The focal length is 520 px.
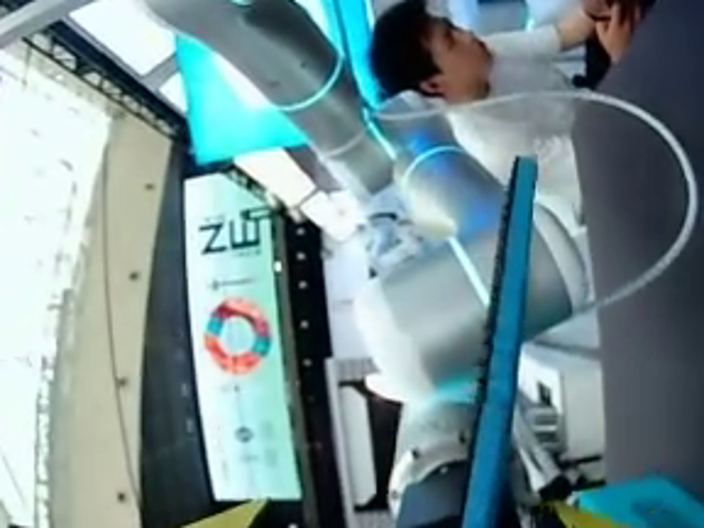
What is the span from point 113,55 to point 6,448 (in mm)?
4038

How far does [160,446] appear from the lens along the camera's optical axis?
6187mm

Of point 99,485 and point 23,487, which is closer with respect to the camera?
point 23,487

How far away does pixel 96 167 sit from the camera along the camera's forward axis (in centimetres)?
550.8

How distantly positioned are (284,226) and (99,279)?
9.707 ft

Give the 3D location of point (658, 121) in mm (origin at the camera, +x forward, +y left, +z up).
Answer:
(571, -391, 197)

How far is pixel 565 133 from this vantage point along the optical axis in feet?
3.495

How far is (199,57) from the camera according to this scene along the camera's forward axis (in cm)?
156.2

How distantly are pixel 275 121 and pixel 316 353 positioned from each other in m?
6.245

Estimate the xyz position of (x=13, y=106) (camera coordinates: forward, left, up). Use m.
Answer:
(4.198, 3.407, 1.627)

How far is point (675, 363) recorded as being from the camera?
1.938 feet

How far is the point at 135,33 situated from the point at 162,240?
3.692 m

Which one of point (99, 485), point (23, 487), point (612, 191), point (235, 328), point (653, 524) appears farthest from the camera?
point (235, 328)

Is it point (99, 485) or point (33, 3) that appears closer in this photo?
point (33, 3)

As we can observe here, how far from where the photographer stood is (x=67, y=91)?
486.7 cm

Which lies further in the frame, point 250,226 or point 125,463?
point 250,226

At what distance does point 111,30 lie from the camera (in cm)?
324.5

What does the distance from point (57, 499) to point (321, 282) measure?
4848mm

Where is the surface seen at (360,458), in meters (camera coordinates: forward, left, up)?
(7.254, -0.089, -2.852)

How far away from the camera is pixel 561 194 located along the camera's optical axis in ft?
3.746

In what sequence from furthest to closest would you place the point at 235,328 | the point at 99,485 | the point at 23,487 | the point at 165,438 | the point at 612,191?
1. the point at 235,328
2. the point at 165,438
3. the point at 99,485
4. the point at 23,487
5. the point at 612,191

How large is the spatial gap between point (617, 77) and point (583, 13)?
0.527 metres

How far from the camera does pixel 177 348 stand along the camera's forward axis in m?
6.698
